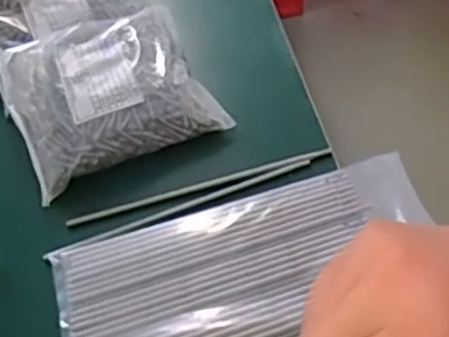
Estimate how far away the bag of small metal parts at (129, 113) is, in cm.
70.9
